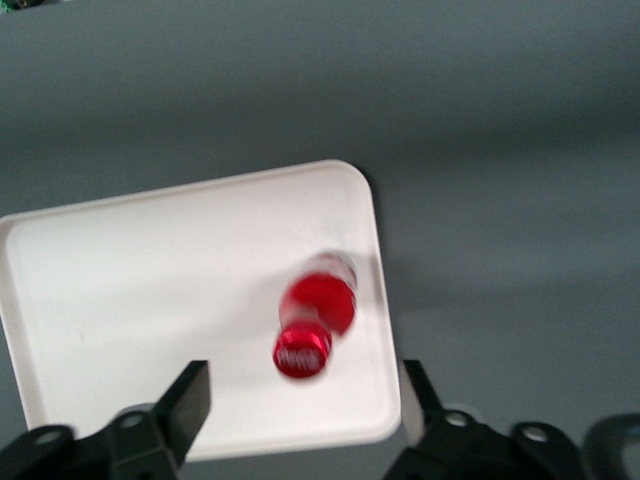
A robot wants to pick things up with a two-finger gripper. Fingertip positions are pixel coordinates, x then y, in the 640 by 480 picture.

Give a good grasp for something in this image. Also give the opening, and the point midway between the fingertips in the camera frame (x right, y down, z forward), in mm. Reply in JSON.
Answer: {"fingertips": [[264, 313], [354, 333]], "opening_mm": 50, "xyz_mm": [-8, 46, 211]}

